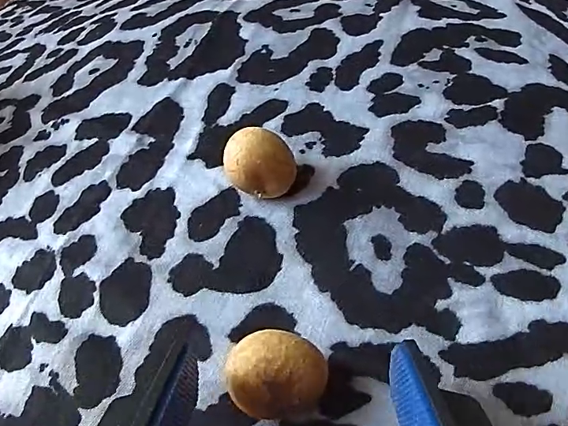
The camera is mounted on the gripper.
the small yellow fruit located at (274,371) real width: 2.8 cm
the small yellow fruit located at (274,371) z distance from camera: 12.4 cm
